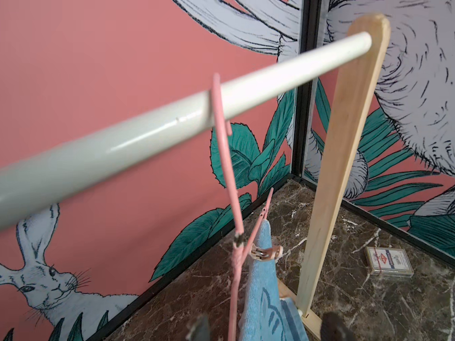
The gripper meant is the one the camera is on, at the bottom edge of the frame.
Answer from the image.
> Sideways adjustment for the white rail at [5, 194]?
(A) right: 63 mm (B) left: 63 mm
B
